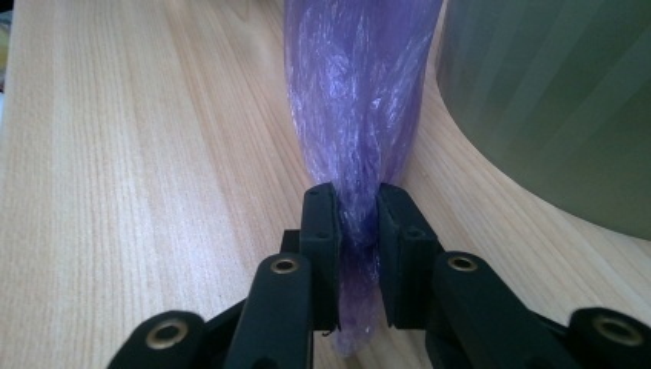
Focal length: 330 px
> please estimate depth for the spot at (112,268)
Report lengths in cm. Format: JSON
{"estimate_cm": 11.4}
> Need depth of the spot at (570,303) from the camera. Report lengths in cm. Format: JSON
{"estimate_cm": 10.6}
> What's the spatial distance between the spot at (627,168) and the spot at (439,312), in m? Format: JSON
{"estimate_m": 0.081}
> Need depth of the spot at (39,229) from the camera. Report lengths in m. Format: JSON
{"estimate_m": 0.122}
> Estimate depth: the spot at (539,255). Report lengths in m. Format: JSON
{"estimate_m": 0.115}
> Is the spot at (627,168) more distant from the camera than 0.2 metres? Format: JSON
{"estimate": false}
